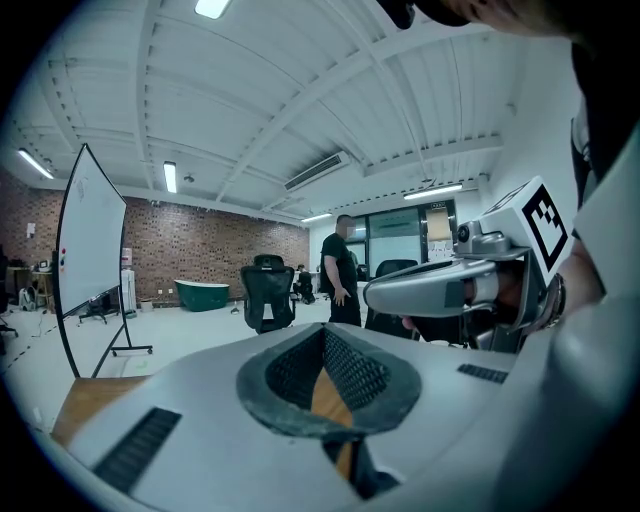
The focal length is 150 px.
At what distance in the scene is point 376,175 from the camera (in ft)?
8.688

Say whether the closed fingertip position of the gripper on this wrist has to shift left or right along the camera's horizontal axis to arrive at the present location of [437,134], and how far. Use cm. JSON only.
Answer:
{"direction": "right", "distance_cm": 174.2}

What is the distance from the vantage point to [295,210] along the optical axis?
529.7 cm

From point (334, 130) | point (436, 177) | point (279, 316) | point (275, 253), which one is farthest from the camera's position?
point (275, 253)

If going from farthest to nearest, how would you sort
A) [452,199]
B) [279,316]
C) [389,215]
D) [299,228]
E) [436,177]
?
[299,228] → [389,215] → [452,199] → [436,177] → [279,316]

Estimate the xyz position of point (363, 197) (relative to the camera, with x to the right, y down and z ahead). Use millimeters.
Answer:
(1267, -1636, 4269)

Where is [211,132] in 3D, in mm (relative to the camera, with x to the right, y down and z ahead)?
(-1606, -1761, 1569)

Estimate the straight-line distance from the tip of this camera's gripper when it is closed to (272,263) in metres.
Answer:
1.413

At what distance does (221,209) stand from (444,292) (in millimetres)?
4775

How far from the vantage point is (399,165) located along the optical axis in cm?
231.1

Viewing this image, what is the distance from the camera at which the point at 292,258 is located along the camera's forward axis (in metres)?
5.622

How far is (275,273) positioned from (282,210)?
393.0 cm

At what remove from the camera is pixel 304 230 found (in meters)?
6.215

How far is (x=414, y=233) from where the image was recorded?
12.990 feet

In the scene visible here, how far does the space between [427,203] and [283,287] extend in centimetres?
442.8

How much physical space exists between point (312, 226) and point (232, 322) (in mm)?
4696

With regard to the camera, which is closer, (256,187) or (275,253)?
(256,187)

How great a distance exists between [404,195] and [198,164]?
4.368 meters

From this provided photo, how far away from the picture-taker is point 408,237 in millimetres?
4073

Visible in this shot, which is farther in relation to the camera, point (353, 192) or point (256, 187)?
point (353, 192)

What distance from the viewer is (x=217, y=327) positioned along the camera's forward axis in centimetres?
217.5

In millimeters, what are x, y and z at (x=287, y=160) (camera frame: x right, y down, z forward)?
(-620, -1704, 2516)

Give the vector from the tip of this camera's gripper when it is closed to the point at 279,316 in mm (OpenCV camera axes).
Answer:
(-437, 614, 1354)

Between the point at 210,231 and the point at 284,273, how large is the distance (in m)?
3.356

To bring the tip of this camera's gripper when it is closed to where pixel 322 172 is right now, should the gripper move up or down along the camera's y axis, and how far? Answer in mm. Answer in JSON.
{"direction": "up", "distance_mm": 1416}

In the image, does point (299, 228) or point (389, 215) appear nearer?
point (389, 215)

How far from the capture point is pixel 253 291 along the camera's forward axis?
1.406 metres
